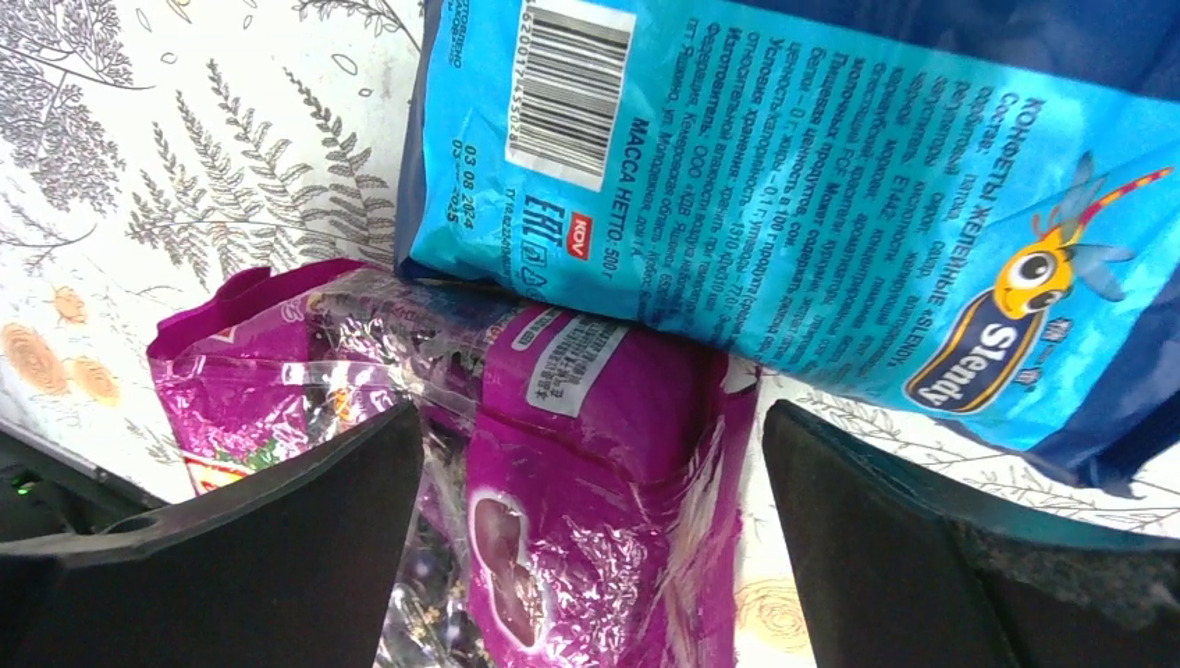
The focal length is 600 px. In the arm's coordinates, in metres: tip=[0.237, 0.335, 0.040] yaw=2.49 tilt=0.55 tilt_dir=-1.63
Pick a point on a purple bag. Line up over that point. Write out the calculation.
Purple bag: at (587, 414)
Going straight down, the gripper lands at: (592, 414)
Gap right in the picture: about 0.008 m
Gap up in the picture: about 0.015 m
Picture right, in the arm's axes = (cos(yaw), sin(yaw)) = (cos(2.49), sin(2.49)) = (-0.795, 0.606)
Picture up, in the arm's axes = (-sin(yaw), cos(yaw)) = (-0.606, -0.795)
Move = gap right * picture right + gap up * picture up = 0.008 * (-0.795, 0.606) + 0.015 * (-0.606, -0.795) = (-0.015, -0.007) m
Target = tip + move = (0.237, 0.335) + (-0.015, -0.007) = (0.222, 0.328) m
Distance to move = sqrt((-0.015)^2 + (-0.007)^2) = 0.017 m
Lined up before moving (within 0.02 m)? 0.017 < 0.02, so yes
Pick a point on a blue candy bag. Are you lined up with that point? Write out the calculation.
Blue candy bag: at (846, 187)
Going straight down, the gripper lands at: (592, 414)
Gap right in the picture: about 0.051 m
Gap up in the picture: about 0.059 m
Picture right, in the arm's axes = (cos(yaw), sin(yaw)) = (cos(2.49), sin(2.49)) = (-0.795, 0.606)
Picture up, in the arm's axes = (-sin(yaw), cos(yaw)) = (-0.606, -0.795)
Move = gap right * picture right + gap up * picture up = 0.051 * (-0.795, 0.606) + 0.059 * (-0.606, -0.795) = (-0.076, -0.016) m
Target = tip + move = (0.237, 0.335) + (-0.076, -0.016) = (0.161, 0.319) m
Distance to move = sqrt((-0.076)^2 + (-0.016)^2) = 0.078 m
Lined up (within 0.02 m)? 0.078 >= 0.02, so no
